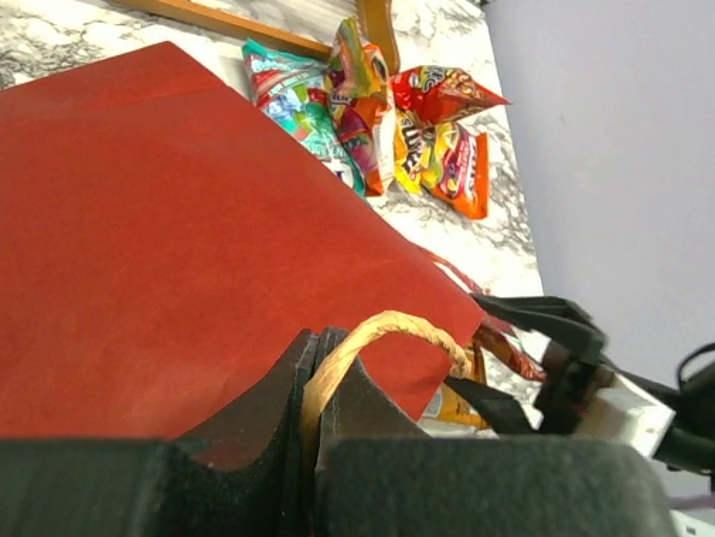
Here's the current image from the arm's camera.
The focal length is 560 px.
Pick the farther one: point 395,218 or point 586,114.
a) point 586,114
b) point 395,218
a
Please determine how far apart point 544,417 and point 601,65 are.
a) 66.9 centimetres
b) 23.2 centimetres
c) 39.4 centimetres
a
Can you estimate how far point 615,410 is from point 368,184?
a) 119.1 centimetres
b) 77.6 centimetres
c) 33.0 centimetres
d) 50.6 centimetres
c
Can you tell how far point 211,492 is from the camera?
a) 7.3 centimetres
b) 22.8 centimetres
c) 12.9 centimetres
d) 4.2 centimetres
d
Give me the range from the camera to point 601,65.
a) 87.1 centimetres
b) 44.7 centimetres
a
Would point 615,410 be more than 50 centimetres from the camera in this shot?
a) Yes
b) No
b
Quick one: depth of point 368,184?
a) 20.7 centimetres
b) 34.4 centimetres
c) 95.7 centimetres
d) 57.4 centimetres
d
